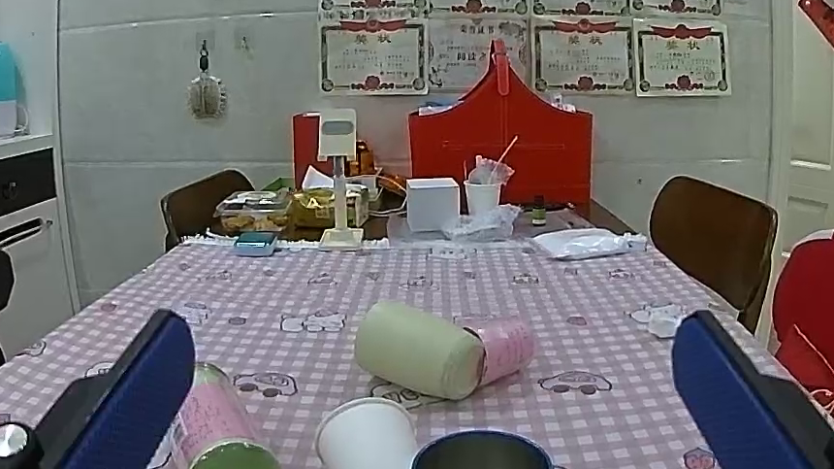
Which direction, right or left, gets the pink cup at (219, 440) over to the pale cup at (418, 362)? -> right
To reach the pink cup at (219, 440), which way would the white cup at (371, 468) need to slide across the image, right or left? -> left
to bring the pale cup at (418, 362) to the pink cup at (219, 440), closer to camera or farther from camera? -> closer
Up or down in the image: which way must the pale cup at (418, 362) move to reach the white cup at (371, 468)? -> down
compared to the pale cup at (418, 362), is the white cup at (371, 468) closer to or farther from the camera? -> closer
